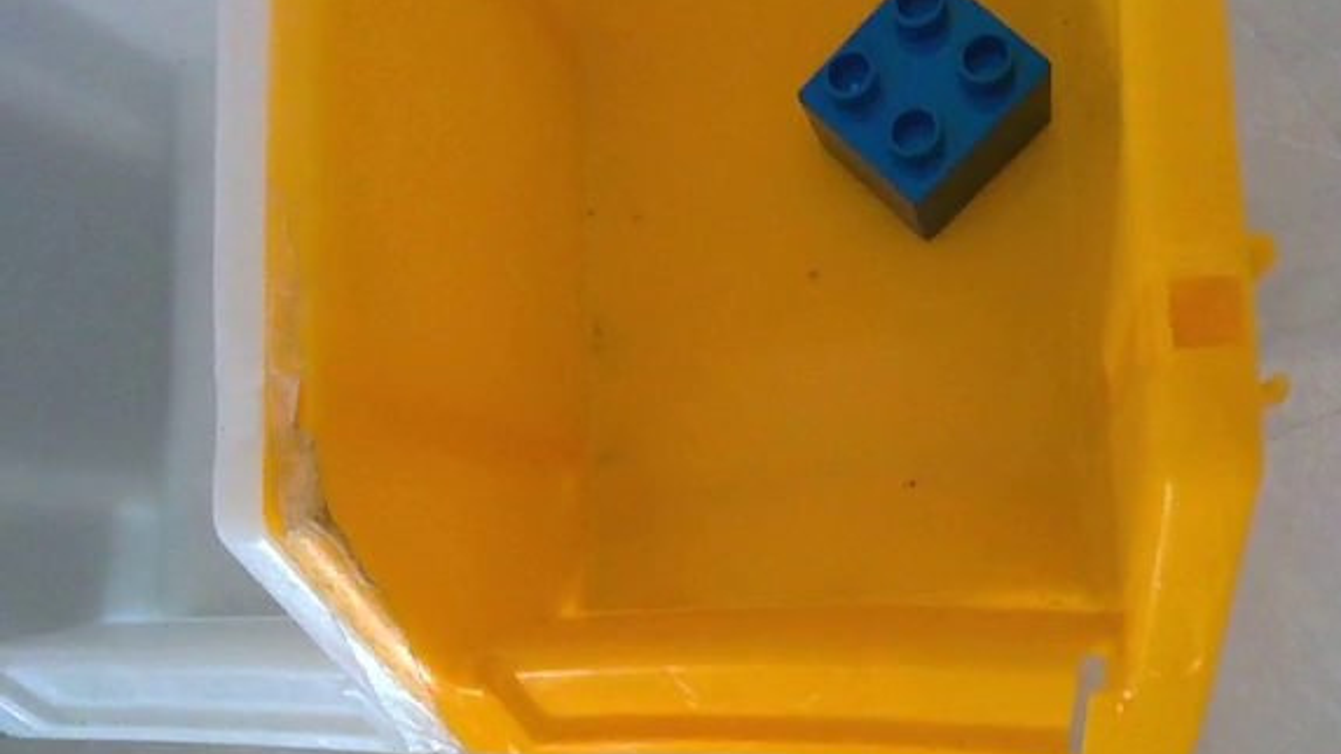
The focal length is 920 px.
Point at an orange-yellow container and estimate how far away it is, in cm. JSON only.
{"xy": [1171, 539], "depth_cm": 9.6}
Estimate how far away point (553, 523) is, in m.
0.175
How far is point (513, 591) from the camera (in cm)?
16.1
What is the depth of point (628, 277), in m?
0.190
